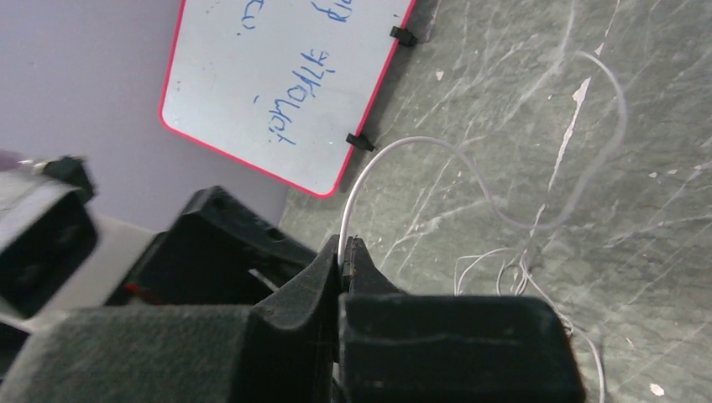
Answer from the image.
Seen from the camera, pixel (471,264) lies at a depth of 367 millimetres.
The z-distance from the camera to pixel (442,132) is 429 millimetres.
Measured from the camera, the closer of pixel (460,31) and pixel (683,71) is pixel (683,71).
The depth of pixel (476,154) is 385 millimetres.
From where the picture was taken, pixel (170,31) is about 578 millimetres away.
From where the picture was taken, pixel (48,33) is about 505 millimetres away.
